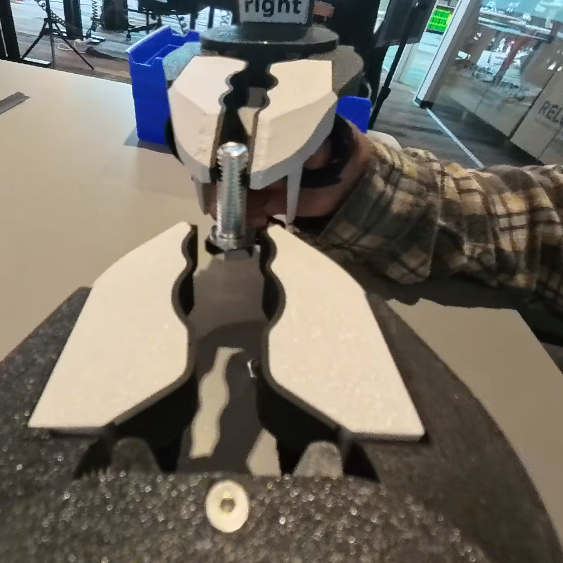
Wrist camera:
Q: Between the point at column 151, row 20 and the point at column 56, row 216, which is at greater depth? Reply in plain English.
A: My answer is the point at column 151, row 20.
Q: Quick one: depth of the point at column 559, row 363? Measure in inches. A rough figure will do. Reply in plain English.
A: Estimated at 16 inches.
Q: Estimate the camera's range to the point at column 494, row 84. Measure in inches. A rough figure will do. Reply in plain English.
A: Roughly 130 inches.
